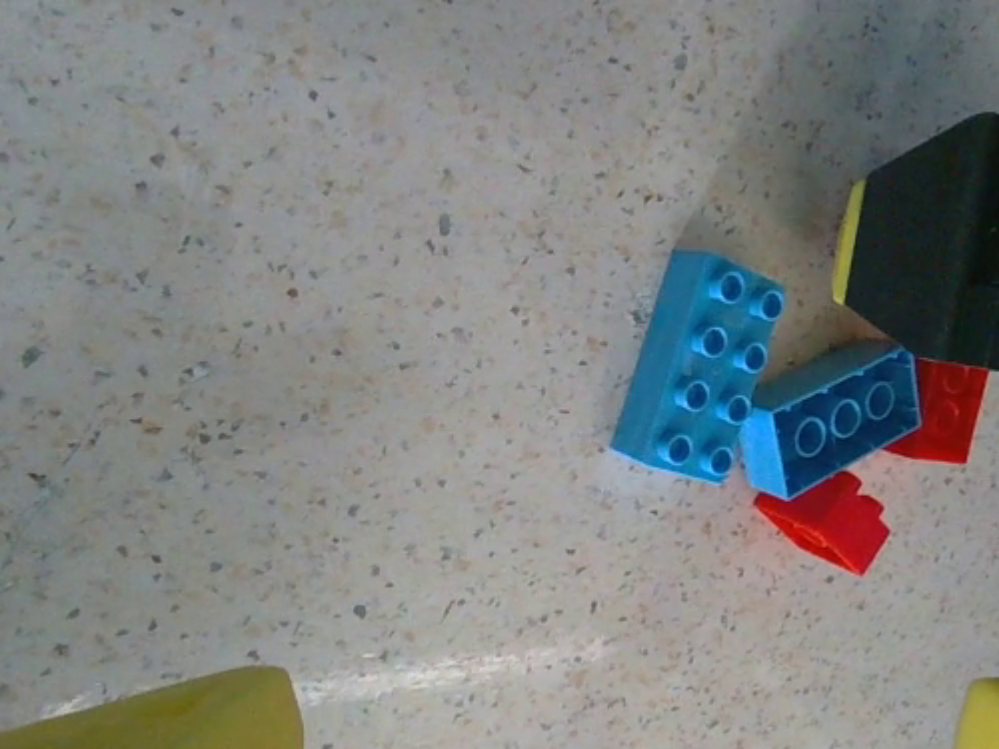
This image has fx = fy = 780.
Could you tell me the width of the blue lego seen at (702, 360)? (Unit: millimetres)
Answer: 35 millimetres
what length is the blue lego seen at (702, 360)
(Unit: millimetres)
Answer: 61 millimetres
